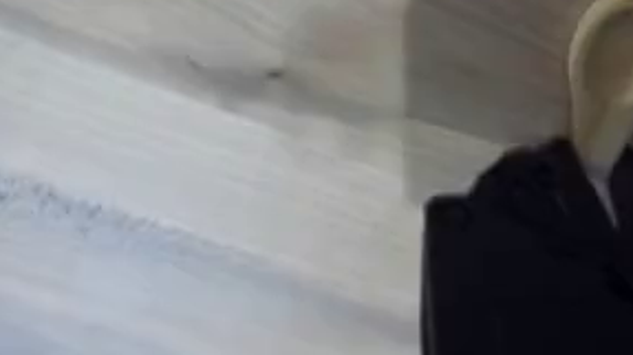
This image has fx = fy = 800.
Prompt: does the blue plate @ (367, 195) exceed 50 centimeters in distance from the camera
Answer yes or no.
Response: no blue plate in view

